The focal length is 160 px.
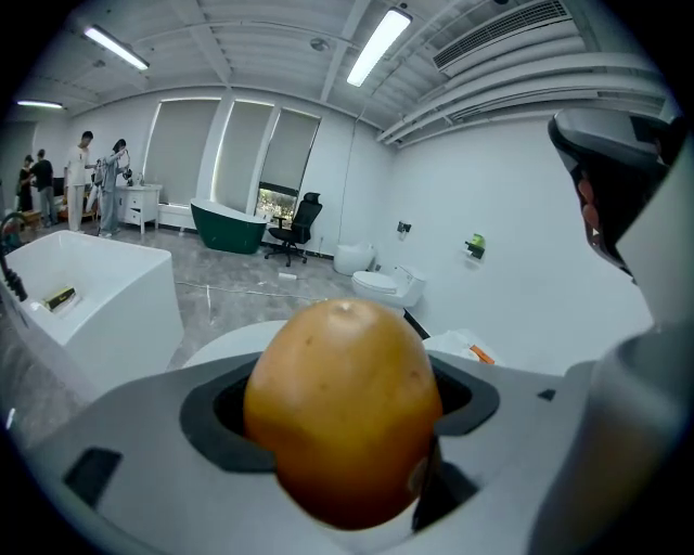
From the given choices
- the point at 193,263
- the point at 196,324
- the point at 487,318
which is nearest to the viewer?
the point at 196,324

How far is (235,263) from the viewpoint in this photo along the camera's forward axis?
6.222 feet

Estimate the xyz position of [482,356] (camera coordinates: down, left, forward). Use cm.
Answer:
(40.9, -67.8, 63.3)

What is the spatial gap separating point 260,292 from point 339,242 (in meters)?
1.929

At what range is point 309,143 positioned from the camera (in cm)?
235.7

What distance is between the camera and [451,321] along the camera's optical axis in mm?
1369

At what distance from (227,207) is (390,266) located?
2830 mm

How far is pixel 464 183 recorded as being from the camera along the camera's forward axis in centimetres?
139.3

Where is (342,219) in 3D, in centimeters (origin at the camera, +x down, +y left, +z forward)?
(-103.8, 8.6, 298.3)

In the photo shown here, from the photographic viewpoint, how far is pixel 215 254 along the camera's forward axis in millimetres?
1923

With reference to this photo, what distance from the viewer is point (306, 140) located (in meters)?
2.317

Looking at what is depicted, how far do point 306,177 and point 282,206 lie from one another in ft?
2.238

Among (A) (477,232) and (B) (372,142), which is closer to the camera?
(A) (477,232)

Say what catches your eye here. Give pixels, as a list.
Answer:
- fruit (346, 405)

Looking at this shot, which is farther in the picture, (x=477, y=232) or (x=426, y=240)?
(x=426, y=240)

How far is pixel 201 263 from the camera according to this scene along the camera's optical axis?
1.603 m

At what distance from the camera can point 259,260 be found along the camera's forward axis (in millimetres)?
2205

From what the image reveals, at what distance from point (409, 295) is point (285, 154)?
115.25 inches
